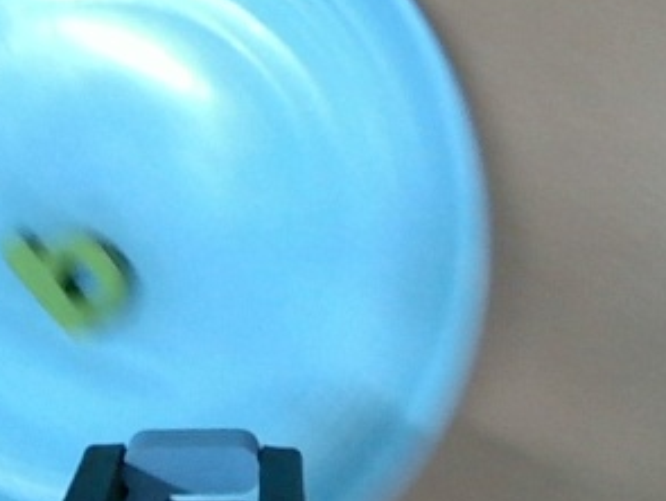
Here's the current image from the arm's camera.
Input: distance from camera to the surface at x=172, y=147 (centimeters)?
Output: About 22.1 centimeters.
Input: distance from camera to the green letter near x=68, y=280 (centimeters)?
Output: About 22.5 centimeters.
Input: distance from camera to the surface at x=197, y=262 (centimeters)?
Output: About 22.5 centimeters.
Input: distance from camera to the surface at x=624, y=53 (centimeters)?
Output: About 21.7 centimeters.
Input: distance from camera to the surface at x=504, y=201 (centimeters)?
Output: About 22.5 centimeters.
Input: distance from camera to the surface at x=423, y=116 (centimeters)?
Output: About 20.2 centimeters.
